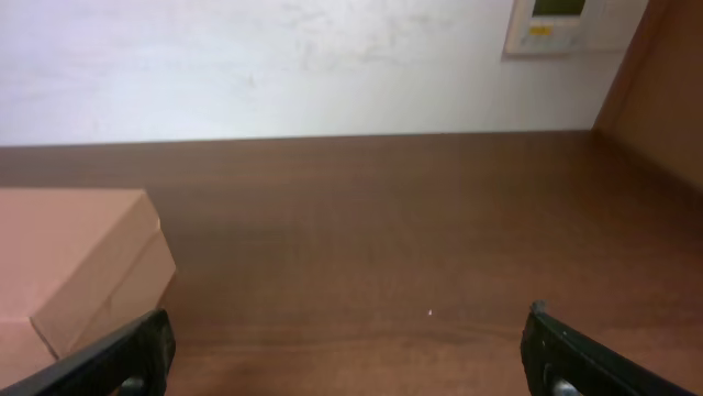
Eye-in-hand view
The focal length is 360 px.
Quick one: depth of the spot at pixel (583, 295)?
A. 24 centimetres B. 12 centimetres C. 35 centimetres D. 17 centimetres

C

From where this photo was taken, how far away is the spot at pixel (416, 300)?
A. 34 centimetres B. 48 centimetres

A

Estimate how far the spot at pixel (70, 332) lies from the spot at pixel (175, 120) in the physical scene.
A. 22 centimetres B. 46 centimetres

B

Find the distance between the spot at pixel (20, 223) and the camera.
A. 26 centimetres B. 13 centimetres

A

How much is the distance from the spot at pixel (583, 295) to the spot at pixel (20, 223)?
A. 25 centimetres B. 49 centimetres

B

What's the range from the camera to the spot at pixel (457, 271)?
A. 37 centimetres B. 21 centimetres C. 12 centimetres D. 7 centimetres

A

